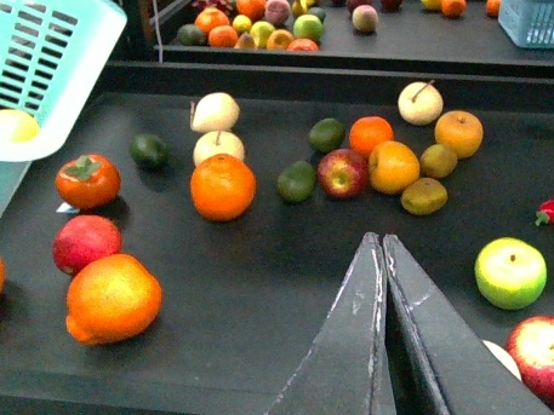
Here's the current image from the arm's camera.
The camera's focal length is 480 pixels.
Question: Verify: width of the green apple at (x=510, y=271) > 5 inches? Format: JSON
Answer: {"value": false}

Question: quick check: the small blue basket or the red apple at (x=553, y=357) closer to cam? Format: JSON
Answer: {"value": "red apple"}

